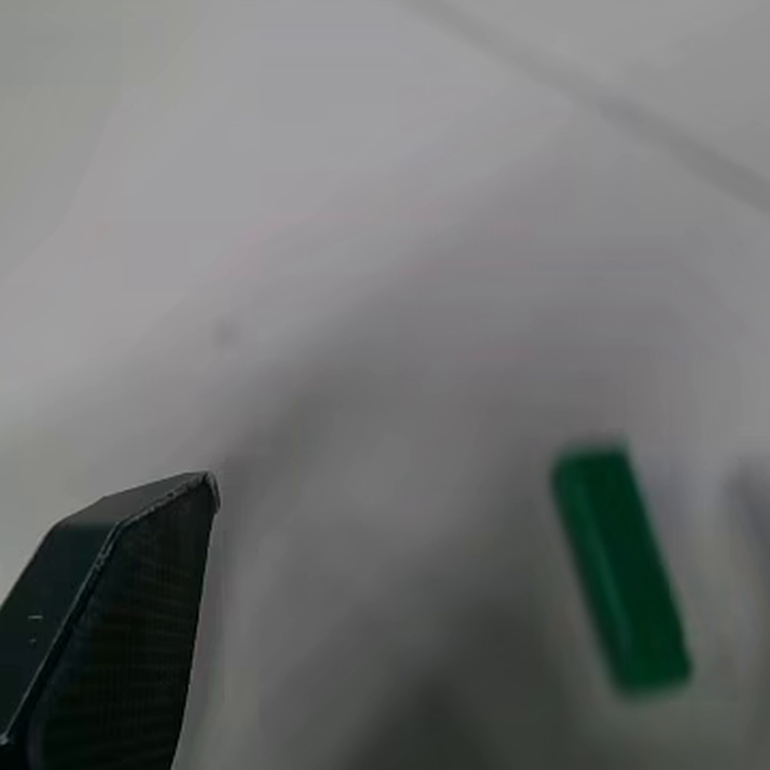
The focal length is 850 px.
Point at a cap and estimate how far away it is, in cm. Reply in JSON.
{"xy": [619, 567], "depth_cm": 11.4}
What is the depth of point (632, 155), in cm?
16.2
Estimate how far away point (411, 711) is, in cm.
10.4
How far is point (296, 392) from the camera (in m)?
0.127
